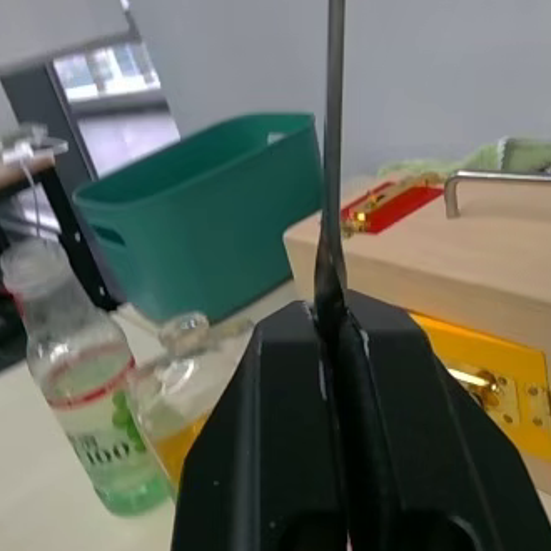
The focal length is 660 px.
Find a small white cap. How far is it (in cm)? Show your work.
Pixel: (35, 266)
Edges: (3, 278), (66, 255)
Size in pixels = sqrt((66 - 3)^2 + (278 - 255)^2) = 67 px
Real size: about 3.9 cm
Distance = focal length * real size / size in pixels = 660 * 3.9 / 67 = 38.4 cm
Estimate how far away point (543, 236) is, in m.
0.357
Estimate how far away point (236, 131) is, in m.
0.785
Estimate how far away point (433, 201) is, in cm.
45.1
